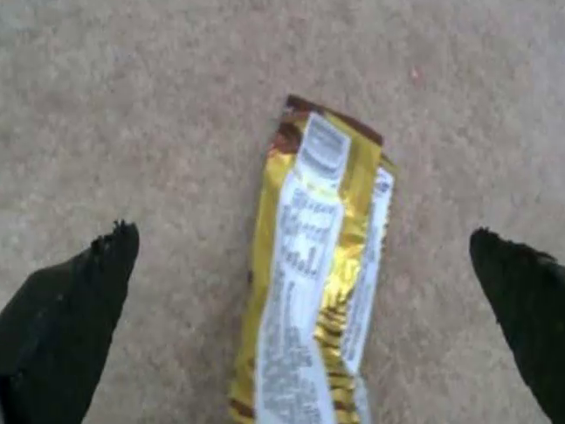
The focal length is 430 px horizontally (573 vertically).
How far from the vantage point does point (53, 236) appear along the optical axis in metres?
0.188

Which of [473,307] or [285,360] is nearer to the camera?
[285,360]

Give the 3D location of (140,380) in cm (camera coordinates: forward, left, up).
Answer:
(17.5, 6.0, -5.4)

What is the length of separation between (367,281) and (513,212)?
0.151 m

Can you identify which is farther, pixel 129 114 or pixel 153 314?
pixel 129 114

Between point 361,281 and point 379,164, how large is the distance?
0.070 m

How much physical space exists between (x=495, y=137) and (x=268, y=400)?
0.882ft

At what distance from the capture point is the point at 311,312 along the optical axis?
0.194 meters

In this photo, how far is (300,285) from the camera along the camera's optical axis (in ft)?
0.653

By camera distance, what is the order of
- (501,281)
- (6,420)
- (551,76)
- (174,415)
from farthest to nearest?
(551,76) > (174,415) > (501,281) > (6,420)

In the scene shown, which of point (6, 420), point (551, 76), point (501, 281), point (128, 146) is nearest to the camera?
point (6, 420)

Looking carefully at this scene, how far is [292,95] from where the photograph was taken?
0.902 ft

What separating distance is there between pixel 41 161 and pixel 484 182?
0.937 ft

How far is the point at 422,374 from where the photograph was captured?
0.225 meters

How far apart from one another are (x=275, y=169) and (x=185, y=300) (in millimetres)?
70

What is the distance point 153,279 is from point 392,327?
0.128 m

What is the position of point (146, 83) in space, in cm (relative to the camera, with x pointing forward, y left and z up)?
(24.2, 7.8, 5.5)

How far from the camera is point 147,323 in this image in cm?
18.6

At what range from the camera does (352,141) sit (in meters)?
0.260

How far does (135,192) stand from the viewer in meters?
0.211

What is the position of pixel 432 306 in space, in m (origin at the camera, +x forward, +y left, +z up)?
(0.247, -0.087, -0.042)

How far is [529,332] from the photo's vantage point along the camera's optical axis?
0.103m

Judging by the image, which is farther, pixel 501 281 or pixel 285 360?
pixel 285 360
